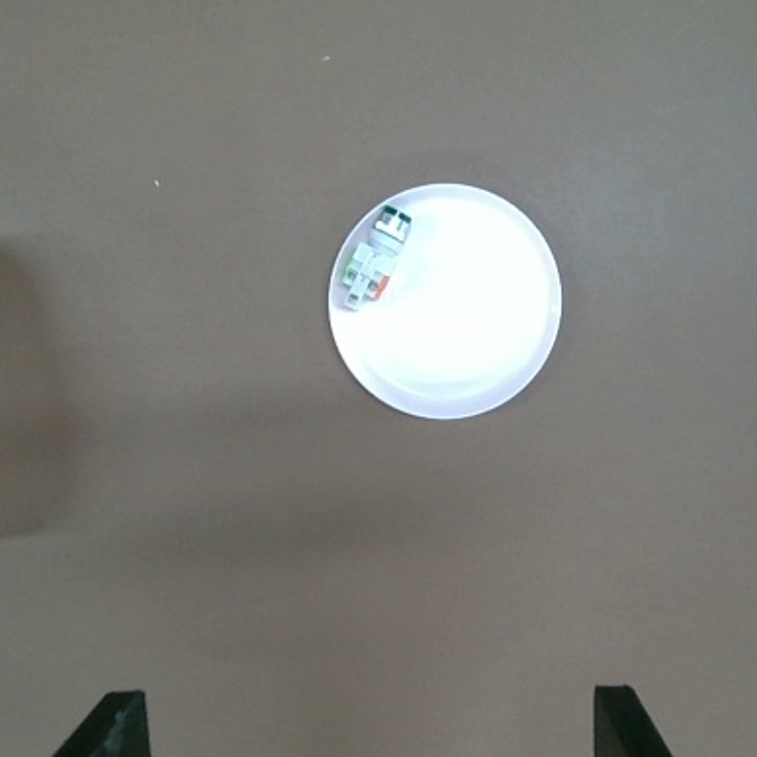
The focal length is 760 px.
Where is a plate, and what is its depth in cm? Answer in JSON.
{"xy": [458, 335], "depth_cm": 61.8}
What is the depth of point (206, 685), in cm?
68.3
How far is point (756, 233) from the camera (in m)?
0.598
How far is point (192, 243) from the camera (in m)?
0.616
